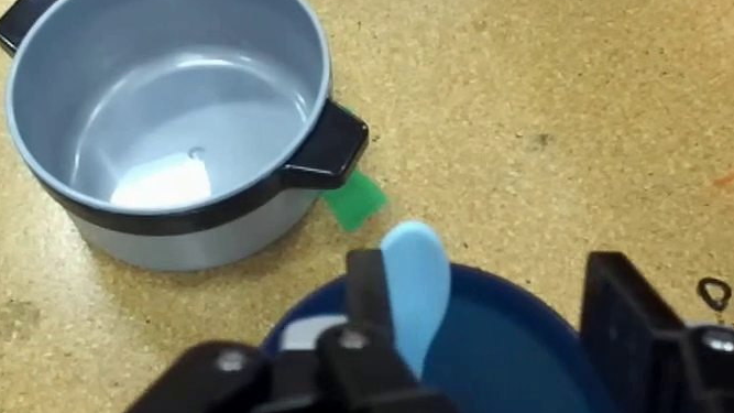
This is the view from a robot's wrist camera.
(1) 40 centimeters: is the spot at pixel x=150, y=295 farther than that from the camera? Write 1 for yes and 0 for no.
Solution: 0
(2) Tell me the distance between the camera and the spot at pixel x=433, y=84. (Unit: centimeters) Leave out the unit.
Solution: 37.5
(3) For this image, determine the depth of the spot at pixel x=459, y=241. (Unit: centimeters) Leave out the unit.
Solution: 33.3
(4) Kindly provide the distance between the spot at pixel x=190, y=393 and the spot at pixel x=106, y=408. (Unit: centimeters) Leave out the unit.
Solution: 20.9
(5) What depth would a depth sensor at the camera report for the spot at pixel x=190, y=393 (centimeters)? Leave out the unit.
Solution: 10.9
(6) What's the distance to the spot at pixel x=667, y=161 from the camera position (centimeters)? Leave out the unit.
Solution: 35.2
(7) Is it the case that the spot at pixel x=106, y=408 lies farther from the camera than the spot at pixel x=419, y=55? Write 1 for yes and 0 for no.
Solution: 0
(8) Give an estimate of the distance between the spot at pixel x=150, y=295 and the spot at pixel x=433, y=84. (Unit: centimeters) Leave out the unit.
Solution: 15.9
